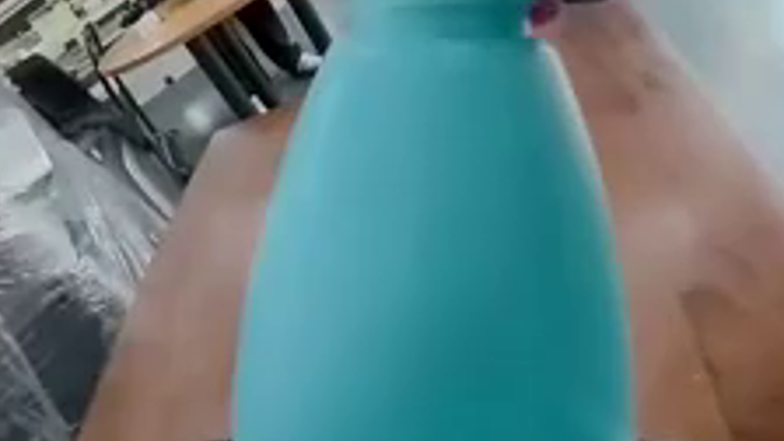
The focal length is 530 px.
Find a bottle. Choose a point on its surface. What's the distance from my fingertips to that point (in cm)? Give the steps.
Where the fingertips would meet: at (468, 435), depth ~ 11.0 cm
Bottle: at (428, 397), depth ~ 6.0 cm
Ahead = object depth - fingertip depth = 6.0 - 11.0 = -5.0 cm
Right of the fingertips ~ -0.8 cm
Down from the fingertips ~ -2.9 cm
Distance = sqrt(ahead**2 + right**2 + down**2) = sqrt((-5.0)**2 + (-0.8)**2 + (-2.9)**2) = 5.8 cm
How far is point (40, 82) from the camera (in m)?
1.233
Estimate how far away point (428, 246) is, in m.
0.061
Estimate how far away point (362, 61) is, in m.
0.066
